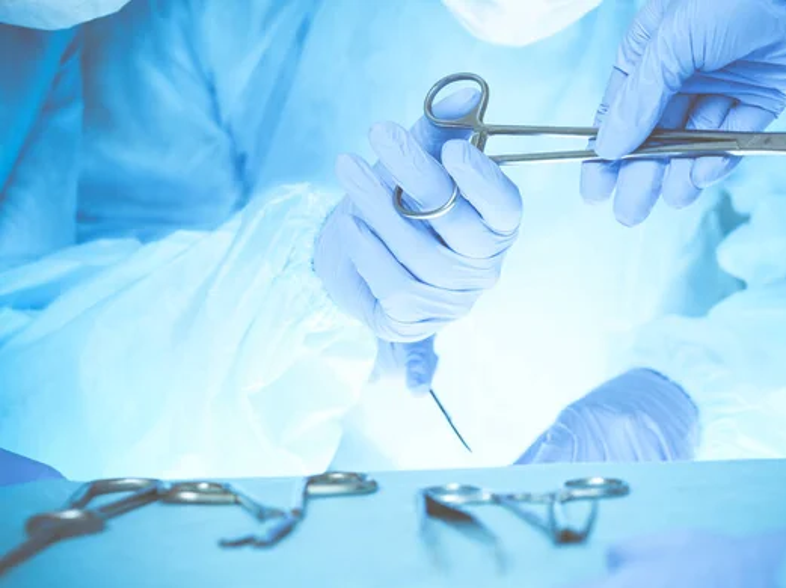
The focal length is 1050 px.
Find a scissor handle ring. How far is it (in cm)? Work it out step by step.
Position in the image: (107, 489)
Endpoints: (67, 501), (159, 480)
Span in the image = √((159 - 67)² + (501 - 480)²) = 94 px
Actual span ≈ 3.3 cm
Distance = focal length × actual span / span in the image = 1050 × 3.3 / 94 = 36.9 cm
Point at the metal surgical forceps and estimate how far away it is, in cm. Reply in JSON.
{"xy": [643, 151], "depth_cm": 51.7}
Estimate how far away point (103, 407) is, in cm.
59.0
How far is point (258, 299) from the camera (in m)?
0.619
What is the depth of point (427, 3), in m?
0.642
